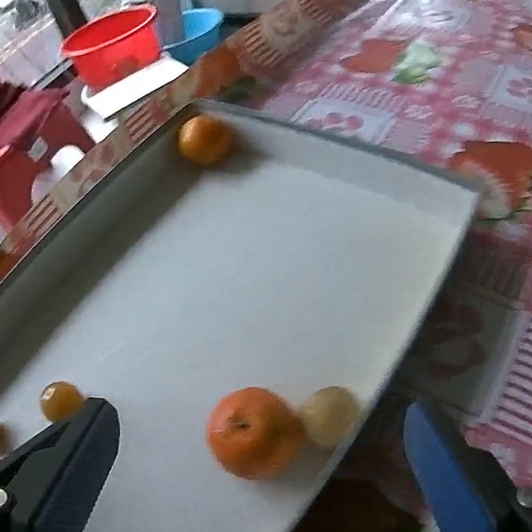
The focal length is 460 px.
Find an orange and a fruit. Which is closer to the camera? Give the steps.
Orange: pixel (202, 139), depth ≈ 29.5 cm
Fruit: pixel (253, 431), depth ≈ 17.0 cm
Depths: 17.0 < 29.5
Closer to the camera: fruit
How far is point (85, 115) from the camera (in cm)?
130.0
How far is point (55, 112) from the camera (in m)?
1.022
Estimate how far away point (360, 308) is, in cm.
22.8
